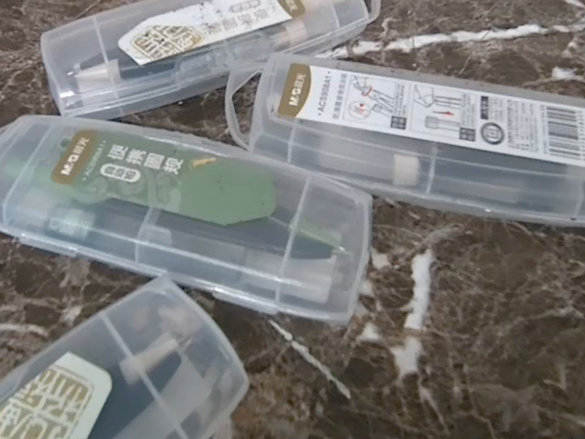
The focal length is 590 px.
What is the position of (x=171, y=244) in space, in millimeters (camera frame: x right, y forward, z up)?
(-37, 178, -6)

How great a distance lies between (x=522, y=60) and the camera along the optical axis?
237 mm

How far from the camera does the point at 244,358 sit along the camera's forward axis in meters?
0.178

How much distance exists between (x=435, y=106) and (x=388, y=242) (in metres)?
0.046

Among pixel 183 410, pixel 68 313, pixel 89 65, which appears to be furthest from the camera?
pixel 89 65

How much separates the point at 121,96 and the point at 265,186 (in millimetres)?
68

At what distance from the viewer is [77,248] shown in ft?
0.602

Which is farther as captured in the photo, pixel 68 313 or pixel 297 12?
pixel 297 12

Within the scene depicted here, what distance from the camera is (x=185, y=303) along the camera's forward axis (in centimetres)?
16.9

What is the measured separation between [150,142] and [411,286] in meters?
0.094

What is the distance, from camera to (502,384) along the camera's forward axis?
0.175 m

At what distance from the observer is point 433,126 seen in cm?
19.6

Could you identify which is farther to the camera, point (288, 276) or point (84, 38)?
point (84, 38)

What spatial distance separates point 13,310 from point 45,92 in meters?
0.086

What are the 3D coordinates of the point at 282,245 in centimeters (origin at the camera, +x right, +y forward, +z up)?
(-0.3, 17.6, -0.6)

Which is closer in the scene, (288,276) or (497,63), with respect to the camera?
(288,276)

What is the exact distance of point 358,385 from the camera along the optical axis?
0.570ft

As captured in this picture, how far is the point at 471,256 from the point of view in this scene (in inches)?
7.63

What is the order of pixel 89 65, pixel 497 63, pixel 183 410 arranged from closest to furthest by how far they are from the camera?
pixel 183 410 < pixel 89 65 < pixel 497 63

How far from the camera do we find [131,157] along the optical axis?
188mm

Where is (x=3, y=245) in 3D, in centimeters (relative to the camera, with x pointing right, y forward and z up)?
(-9.7, 19.5, -0.7)

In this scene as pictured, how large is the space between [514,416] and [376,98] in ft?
0.320

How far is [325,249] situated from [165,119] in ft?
0.276
